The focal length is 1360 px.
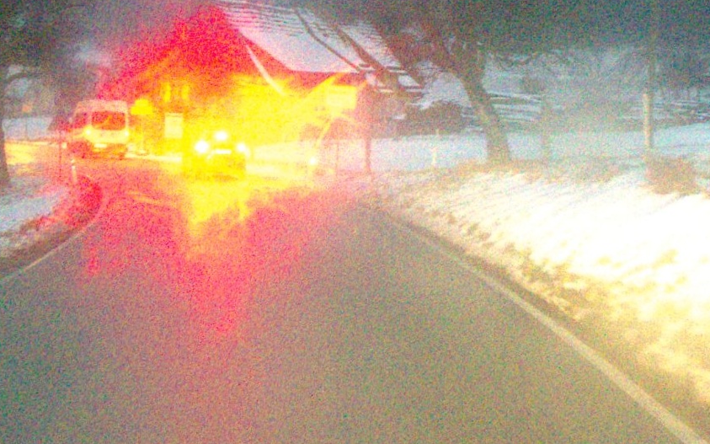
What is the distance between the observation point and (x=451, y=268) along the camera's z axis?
54.0 feet

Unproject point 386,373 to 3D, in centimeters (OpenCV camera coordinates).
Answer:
(21, 95, 904)

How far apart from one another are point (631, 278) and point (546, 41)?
50.9 feet

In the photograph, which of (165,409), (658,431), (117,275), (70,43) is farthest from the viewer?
(70,43)

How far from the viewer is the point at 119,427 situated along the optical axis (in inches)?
294

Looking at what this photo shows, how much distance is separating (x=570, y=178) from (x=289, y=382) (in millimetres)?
14179

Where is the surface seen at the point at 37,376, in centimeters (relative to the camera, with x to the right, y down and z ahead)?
(-209, 96, 923)

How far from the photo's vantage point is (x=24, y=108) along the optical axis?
44121mm

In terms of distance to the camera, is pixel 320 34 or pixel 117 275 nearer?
pixel 117 275

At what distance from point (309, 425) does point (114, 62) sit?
2650 inches

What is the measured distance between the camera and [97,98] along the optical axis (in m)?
72.8

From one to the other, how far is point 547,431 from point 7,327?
5802 millimetres

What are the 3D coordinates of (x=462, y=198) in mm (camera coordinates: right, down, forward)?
(2011, -416, 25369)

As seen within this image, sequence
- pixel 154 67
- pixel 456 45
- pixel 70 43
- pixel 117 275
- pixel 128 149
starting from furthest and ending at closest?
pixel 154 67
pixel 128 149
pixel 70 43
pixel 456 45
pixel 117 275

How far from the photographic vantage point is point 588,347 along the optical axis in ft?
33.6

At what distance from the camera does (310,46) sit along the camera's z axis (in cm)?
4055

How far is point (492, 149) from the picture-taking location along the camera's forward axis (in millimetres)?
29718

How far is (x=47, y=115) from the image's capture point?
44.4m

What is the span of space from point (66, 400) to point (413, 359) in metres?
2.46

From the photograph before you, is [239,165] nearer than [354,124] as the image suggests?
No

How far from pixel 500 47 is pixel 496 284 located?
15540 millimetres

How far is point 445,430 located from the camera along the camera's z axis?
7353 mm

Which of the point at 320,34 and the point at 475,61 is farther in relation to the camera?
the point at 320,34
